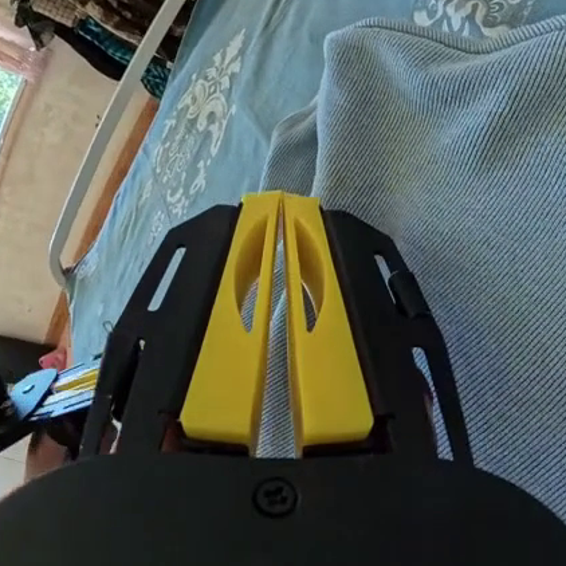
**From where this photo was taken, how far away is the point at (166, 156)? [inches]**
Roughly 24.9 in from the viewpoint.

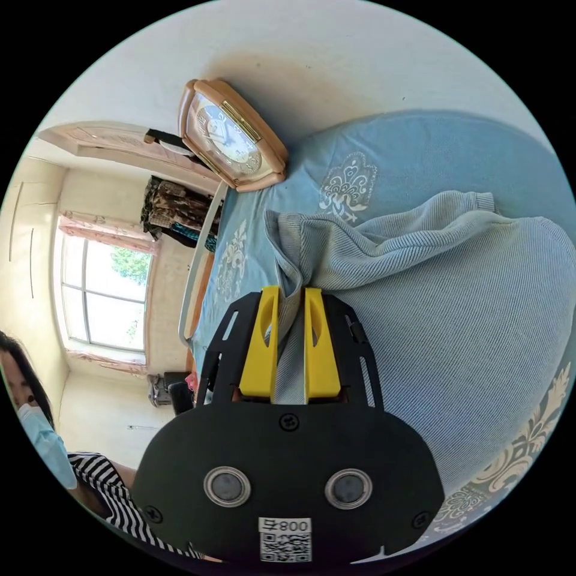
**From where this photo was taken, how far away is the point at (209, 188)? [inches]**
Roughly 62.2 in from the viewpoint.

